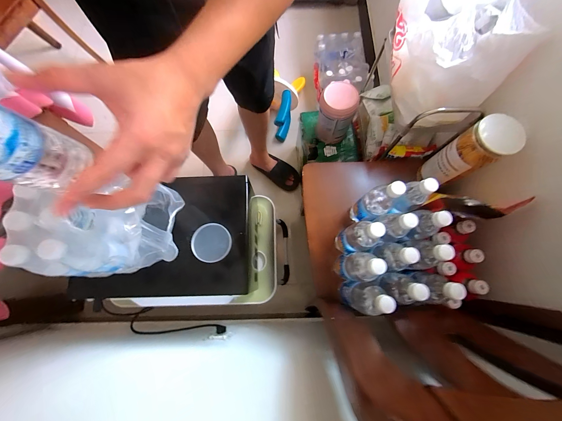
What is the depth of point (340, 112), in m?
0.81
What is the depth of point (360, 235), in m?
0.54
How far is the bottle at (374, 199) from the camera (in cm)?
60.2
